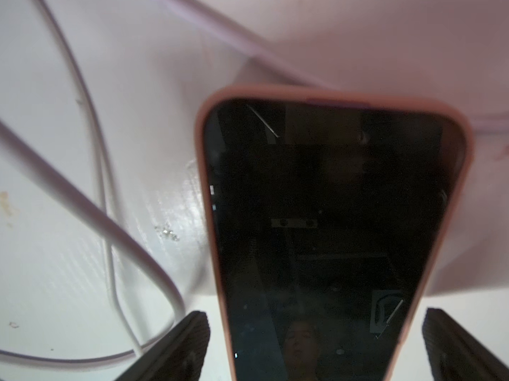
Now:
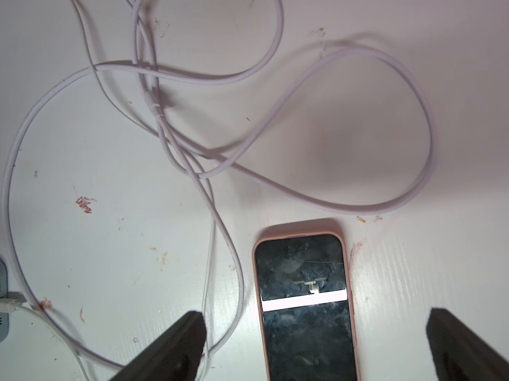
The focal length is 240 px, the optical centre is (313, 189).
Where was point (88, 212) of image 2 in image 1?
out of view
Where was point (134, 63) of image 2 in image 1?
out of view
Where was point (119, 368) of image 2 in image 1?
[4, 355]
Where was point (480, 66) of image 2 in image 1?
out of view
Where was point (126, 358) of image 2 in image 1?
[10, 344]
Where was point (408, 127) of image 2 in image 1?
out of view
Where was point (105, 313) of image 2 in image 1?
out of view
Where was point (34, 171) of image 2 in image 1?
out of view
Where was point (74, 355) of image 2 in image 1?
out of view
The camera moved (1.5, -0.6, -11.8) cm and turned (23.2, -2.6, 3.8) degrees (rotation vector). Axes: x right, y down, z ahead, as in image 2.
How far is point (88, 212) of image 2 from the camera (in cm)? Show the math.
In image 1: out of view, so can't triangulate
Estimated depth: about 20.6 cm
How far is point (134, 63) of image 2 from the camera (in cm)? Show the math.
In image 1: out of view, so can't triangulate
Estimated depth: about 19.5 cm
